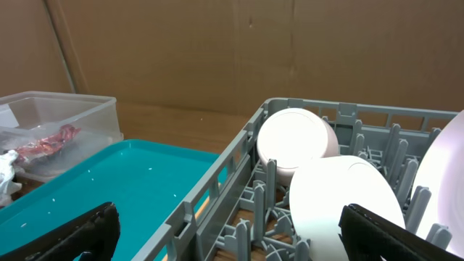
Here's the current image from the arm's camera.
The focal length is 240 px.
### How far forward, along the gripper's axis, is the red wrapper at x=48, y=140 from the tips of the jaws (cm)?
Approx. 27.7 cm.

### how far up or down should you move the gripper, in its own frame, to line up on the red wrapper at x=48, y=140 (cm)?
For the arm to point straight at the red wrapper at x=48, y=140, its up/down shift in the tool frame is 10.9 cm down.

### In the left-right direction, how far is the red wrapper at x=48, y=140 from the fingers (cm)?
30.8 cm left to line up with the red wrapper at x=48, y=140.

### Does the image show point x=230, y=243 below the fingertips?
Yes.

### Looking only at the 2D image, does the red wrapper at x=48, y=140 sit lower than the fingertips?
No.

